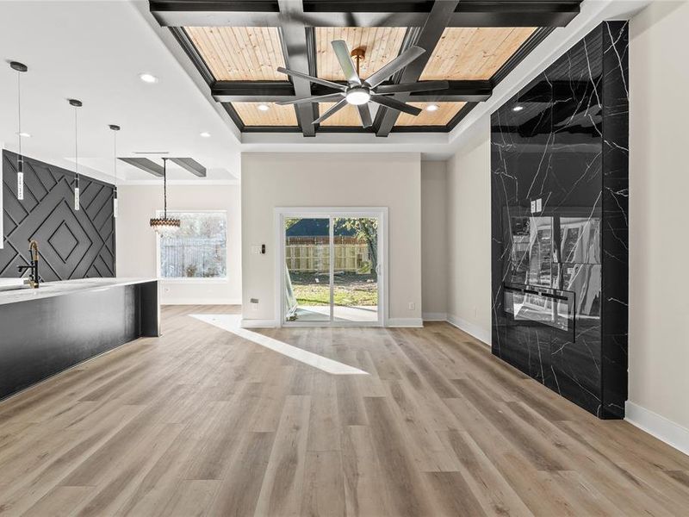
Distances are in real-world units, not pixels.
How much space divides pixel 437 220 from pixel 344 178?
1914mm

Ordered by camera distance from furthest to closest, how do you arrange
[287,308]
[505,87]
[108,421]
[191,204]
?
1. [191,204]
2. [287,308]
3. [505,87]
4. [108,421]

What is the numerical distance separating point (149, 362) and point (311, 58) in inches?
148

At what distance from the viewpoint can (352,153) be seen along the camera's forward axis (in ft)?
20.5

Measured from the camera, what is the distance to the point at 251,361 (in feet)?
13.9

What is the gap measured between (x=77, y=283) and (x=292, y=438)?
12.2ft

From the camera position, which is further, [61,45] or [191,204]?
[191,204]

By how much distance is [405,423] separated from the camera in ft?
8.85

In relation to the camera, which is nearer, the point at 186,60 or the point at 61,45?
the point at 61,45

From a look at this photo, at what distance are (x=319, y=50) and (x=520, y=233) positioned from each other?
2.80 metres

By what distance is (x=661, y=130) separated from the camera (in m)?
2.57

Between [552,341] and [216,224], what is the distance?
7790mm

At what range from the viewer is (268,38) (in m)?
3.42

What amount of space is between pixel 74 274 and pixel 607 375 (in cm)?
877

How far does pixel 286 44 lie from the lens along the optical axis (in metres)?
3.35

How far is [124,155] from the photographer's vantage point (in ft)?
20.6

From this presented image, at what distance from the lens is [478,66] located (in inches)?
162

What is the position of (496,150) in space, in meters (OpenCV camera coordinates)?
(1.85, -1.32, 4.61)

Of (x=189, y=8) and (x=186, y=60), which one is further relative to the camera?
(x=186, y=60)

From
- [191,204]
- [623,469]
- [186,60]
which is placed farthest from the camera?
[191,204]

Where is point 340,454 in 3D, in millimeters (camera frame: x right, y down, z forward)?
(-26, 1190, 2266)

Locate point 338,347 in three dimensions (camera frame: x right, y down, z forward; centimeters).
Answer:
(-8, 118, 492)

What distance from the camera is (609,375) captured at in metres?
2.82
